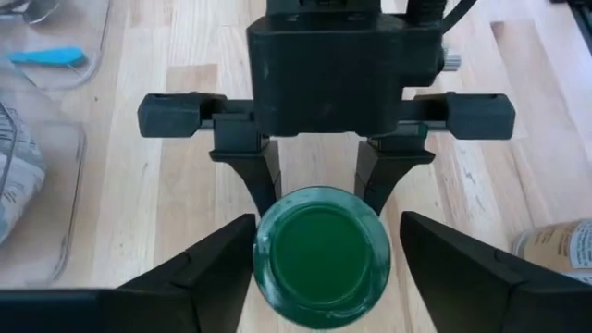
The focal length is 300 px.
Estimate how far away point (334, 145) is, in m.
0.264
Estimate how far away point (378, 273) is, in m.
0.092
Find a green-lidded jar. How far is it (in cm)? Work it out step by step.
Pixel: (322, 254)
Endpoints: (252, 257), (390, 257)
Size in the image = 390 - 252 = 138 px
Real size ≈ 4.3 cm
Distance from the camera = focal length · real size / size in the image = 300 · 4.3 / 138 = 9.3 cm
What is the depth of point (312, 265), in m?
0.091
